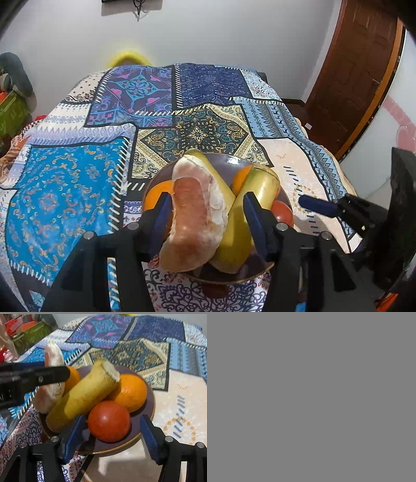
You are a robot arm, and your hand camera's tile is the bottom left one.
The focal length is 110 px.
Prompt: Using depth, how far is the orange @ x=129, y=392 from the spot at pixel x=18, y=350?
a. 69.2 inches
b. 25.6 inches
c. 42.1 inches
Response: a

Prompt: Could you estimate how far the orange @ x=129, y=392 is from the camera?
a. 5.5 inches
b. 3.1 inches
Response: a

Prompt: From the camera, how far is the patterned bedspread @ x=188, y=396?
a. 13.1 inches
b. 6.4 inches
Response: b

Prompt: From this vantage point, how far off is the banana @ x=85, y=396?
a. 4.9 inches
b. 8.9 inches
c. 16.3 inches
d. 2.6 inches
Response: a

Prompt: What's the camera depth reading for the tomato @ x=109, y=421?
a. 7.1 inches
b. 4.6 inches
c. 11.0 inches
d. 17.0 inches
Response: b

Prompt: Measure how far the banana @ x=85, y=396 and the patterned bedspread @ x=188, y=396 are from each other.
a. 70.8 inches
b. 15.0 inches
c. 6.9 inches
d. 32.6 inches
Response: c

